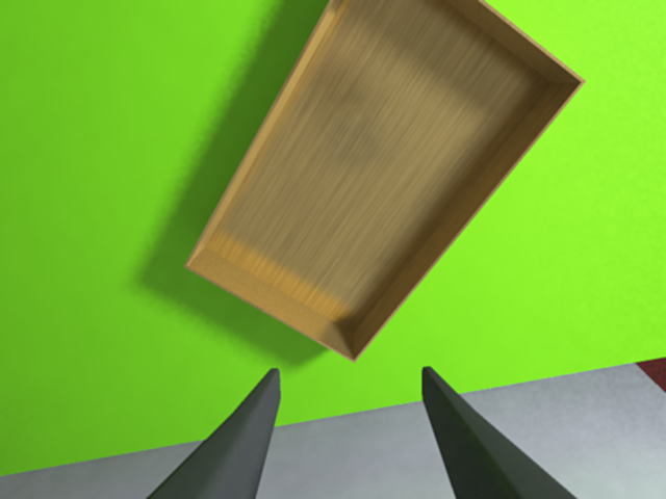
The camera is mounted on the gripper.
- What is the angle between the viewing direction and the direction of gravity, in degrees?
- 22°
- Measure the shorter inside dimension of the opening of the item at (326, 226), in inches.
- 6.3 inches
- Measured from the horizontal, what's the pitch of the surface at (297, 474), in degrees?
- 90°
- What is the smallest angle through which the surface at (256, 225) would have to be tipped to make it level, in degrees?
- 0°
